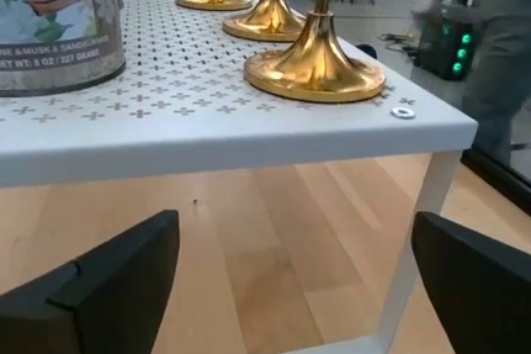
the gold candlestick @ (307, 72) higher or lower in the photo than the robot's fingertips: Higher.
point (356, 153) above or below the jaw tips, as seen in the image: Above.
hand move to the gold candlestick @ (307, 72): 8 millimetres to the right / 32 millimetres up / 75 millimetres forward.
